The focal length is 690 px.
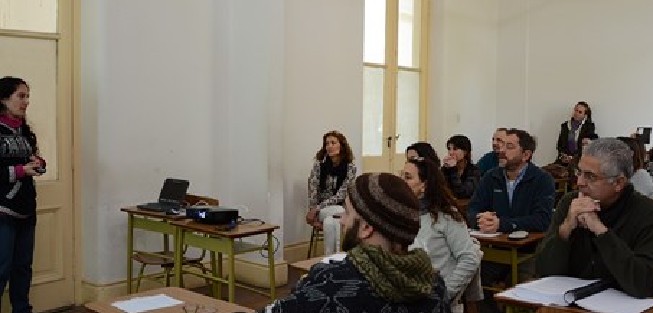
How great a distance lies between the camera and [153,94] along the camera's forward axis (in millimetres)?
5267

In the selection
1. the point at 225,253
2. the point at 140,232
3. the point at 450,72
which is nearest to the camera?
the point at 225,253

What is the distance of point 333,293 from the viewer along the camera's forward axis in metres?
1.71

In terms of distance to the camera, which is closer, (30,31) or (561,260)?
(561,260)

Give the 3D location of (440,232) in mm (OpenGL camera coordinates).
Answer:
(542, -364, -3279)

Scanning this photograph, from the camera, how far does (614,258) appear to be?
2.38 meters

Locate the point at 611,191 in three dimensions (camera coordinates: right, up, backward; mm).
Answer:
(1060, -129, -2519)

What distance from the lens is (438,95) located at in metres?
8.36

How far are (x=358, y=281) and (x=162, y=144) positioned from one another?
391 centimetres

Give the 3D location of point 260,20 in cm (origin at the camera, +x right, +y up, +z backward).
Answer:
(-52, 107, -554)

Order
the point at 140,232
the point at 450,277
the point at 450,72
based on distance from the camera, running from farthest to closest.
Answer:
the point at 450,72
the point at 140,232
the point at 450,277

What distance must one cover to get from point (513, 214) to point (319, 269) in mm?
2728

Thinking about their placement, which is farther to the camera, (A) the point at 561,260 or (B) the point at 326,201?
(B) the point at 326,201

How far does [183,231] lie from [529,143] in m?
2.29

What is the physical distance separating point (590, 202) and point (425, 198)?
0.97 metres

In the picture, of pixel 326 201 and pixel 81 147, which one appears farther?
pixel 326 201

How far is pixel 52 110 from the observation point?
4895mm

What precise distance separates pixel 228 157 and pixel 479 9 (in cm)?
487

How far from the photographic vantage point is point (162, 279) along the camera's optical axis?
17.1ft

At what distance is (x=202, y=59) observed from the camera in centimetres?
563

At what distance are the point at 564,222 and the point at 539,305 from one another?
0.37 meters

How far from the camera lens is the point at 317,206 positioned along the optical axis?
5.98m

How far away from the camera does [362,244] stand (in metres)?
1.81
